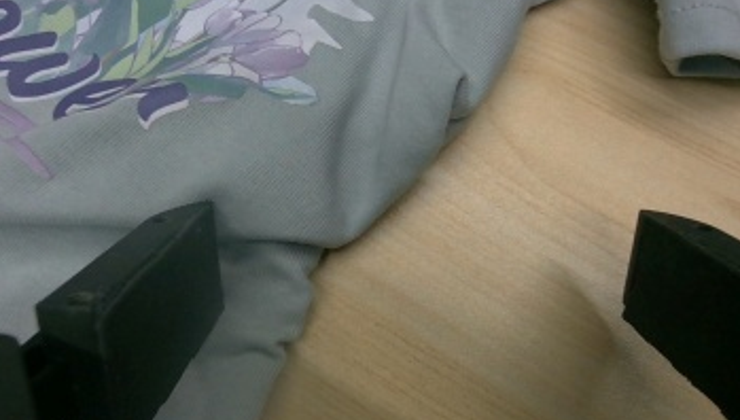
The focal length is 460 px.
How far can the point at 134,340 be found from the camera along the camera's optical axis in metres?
0.06

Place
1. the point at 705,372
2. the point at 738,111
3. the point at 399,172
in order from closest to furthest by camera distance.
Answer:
the point at 705,372 < the point at 399,172 < the point at 738,111

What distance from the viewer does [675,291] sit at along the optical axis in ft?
0.25

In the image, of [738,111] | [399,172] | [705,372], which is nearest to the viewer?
[705,372]

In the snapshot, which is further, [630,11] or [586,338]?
[630,11]

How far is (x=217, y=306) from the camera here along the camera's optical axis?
84 millimetres

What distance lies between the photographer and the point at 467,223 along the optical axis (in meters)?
0.11

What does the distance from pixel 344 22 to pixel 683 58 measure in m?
0.09

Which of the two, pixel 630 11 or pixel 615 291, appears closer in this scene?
pixel 615 291

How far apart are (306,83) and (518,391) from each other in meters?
0.08

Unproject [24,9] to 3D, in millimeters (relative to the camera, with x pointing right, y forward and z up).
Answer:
(-78, 104, 46)

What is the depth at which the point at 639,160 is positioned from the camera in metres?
0.12

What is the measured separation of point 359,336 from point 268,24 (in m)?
0.07

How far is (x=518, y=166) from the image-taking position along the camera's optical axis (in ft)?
0.38

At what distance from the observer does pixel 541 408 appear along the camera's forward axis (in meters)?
0.10

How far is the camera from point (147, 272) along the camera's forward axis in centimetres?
6.5

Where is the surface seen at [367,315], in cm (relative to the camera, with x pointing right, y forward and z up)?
(0.0, 10.2, -2.3)

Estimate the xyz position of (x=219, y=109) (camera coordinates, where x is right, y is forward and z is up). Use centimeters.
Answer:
(-3.0, 9.3, 2.0)

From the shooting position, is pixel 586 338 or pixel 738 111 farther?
pixel 738 111

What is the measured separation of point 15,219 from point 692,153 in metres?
0.16

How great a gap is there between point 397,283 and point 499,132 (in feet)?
0.16

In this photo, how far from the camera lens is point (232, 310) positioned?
0.09 metres

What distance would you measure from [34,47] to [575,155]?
130 mm
